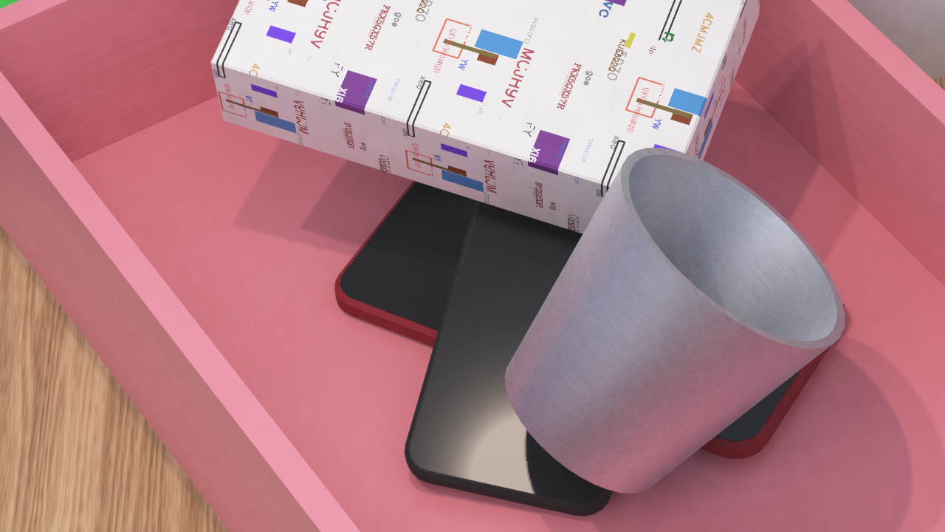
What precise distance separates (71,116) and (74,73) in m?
0.02

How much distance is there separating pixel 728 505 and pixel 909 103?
145mm

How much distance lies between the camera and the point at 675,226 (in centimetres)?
106.6

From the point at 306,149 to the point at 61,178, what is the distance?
0.426 feet

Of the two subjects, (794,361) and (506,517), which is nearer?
(794,361)

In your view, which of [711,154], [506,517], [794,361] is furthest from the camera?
[711,154]

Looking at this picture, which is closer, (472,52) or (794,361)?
(794,361)

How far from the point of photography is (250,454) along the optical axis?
1027mm

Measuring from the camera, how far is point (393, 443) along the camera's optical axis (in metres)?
1.11

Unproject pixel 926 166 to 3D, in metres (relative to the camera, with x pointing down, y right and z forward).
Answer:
(-0.033, 0.149, 1.118)

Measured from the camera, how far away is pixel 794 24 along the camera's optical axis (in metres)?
1.16

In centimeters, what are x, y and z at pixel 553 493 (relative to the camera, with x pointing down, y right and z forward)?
(7.2, 2.6, 108.1)

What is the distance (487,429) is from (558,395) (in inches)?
2.59

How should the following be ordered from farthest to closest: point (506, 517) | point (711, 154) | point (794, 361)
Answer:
point (711, 154), point (506, 517), point (794, 361)

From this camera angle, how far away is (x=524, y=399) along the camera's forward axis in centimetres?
104.2

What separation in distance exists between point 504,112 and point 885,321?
0.501ft

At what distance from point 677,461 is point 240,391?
0.445 feet

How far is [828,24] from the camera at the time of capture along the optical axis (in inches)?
44.72

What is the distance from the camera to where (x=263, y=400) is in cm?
112.8

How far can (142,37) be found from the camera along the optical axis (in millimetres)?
1193

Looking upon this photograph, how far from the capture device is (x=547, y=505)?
3.551ft

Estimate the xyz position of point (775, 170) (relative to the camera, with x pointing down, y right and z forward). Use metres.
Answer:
(-0.033, 0.106, 1.187)
